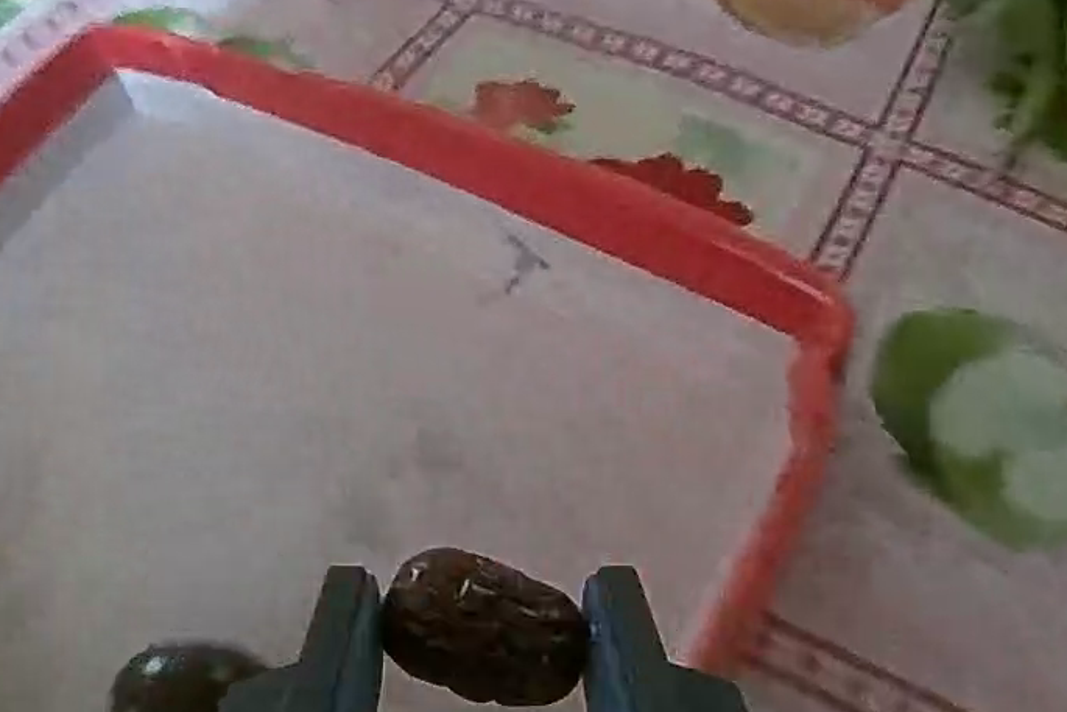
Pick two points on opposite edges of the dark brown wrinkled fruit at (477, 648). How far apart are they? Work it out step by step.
Physical size ≈ 1.7 cm
Edges: (457, 694), (513, 569)
Size in the image = √((513 − 457)² + (694 − 569)²) = 137 px
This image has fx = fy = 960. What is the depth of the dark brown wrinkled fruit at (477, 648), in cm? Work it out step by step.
Depth = focal length × physical size / size in the image = 960 × 1.7 / 137 = 11.9 cm
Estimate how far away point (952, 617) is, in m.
0.148
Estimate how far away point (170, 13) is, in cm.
27.3
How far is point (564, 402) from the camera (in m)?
0.180
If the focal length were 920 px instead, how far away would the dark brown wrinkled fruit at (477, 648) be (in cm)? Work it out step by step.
Depth = focal length × physical size / size in the image = 920 × 1.7 / 137 = 11.4 cm
